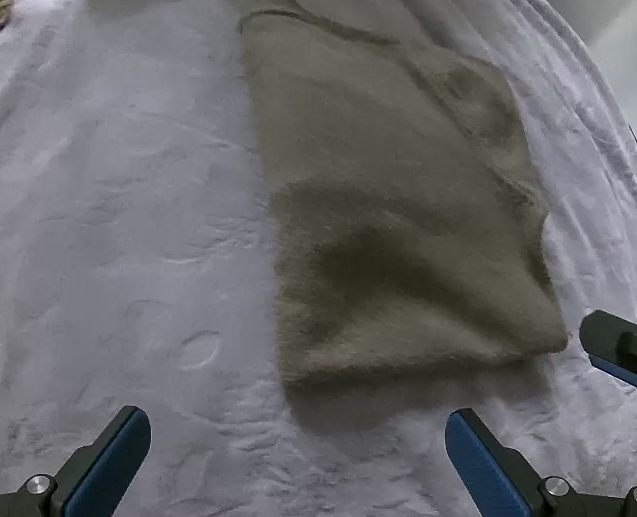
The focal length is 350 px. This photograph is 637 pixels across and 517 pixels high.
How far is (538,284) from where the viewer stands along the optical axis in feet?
0.707

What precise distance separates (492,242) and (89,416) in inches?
10.97

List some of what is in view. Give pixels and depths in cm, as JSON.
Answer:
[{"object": "pale lavender blanket", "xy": [63, 237], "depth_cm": 18.4}, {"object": "folded taupe fuzzy garment", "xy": [402, 214], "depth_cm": 20.4}]

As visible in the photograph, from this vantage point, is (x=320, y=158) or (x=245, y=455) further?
(x=320, y=158)

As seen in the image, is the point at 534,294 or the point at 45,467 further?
the point at 534,294

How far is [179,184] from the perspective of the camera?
0.208m

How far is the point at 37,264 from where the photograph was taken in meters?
0.179

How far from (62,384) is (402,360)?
0.200 meters

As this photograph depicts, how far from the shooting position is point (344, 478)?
175 mm

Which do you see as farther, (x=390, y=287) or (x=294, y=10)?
(x=294, y=10)

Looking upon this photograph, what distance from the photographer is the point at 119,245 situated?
190mm

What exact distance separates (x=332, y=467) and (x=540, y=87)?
0.429 m

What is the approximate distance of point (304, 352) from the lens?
16.7 centimetres

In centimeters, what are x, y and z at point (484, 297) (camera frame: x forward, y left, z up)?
(20.2, -10.4, -2.2)

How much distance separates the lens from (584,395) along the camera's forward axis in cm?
21.5

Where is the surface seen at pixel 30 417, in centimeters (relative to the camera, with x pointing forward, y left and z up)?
(15.0, 18.2, -9.4)

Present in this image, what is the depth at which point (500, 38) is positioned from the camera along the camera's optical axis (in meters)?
0.328

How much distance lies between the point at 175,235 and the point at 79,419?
0.127m
